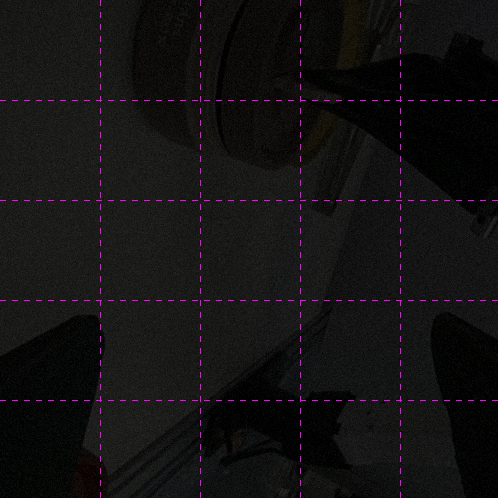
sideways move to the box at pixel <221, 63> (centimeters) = 2.1 left
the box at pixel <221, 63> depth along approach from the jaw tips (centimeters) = 18.4
